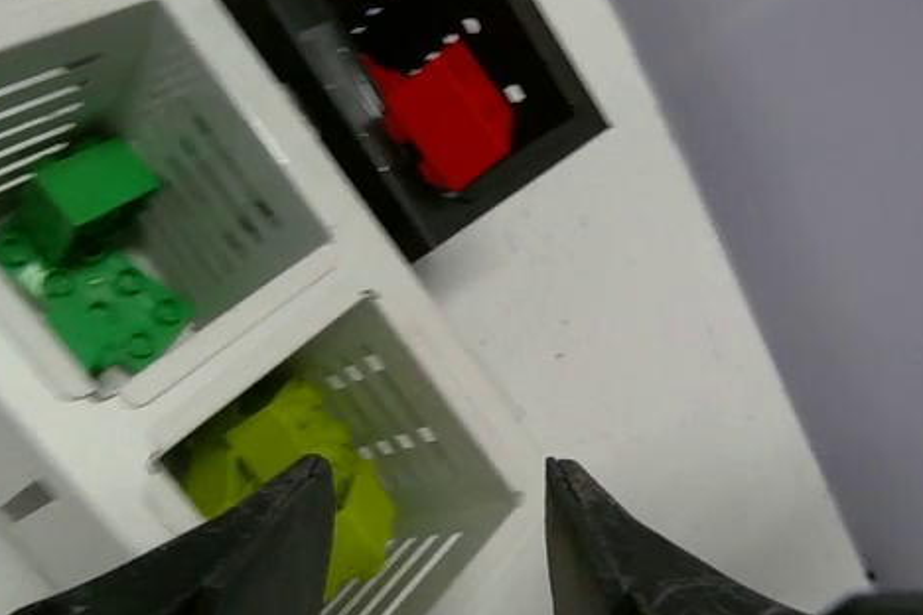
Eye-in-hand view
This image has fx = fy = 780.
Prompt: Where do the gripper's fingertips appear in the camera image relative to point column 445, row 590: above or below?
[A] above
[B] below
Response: [A]

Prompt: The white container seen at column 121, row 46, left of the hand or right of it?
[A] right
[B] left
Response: [B]

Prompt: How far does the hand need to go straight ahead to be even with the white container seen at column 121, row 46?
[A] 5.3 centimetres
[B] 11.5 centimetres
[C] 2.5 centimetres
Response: [B]

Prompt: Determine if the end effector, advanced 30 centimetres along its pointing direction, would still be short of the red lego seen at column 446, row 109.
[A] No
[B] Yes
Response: [A]

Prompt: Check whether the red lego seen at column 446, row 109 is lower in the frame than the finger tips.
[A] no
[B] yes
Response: [A]

